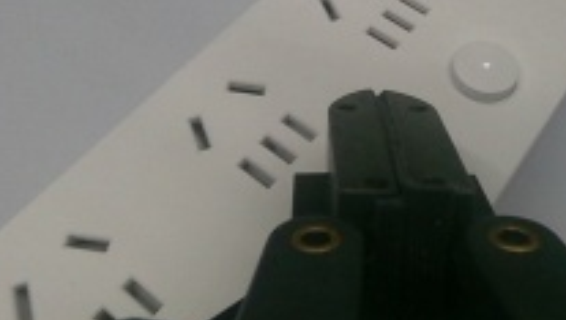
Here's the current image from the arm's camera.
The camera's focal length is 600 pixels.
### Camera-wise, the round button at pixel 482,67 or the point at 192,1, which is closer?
the round button at pixel 482,67

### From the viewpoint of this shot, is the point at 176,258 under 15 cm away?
yes

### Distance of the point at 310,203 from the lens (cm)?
~8.8 cm

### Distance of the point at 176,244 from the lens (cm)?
~10.8 cm

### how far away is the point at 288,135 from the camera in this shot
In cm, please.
~11.8 cm

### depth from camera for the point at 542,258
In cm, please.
~6.7 cm

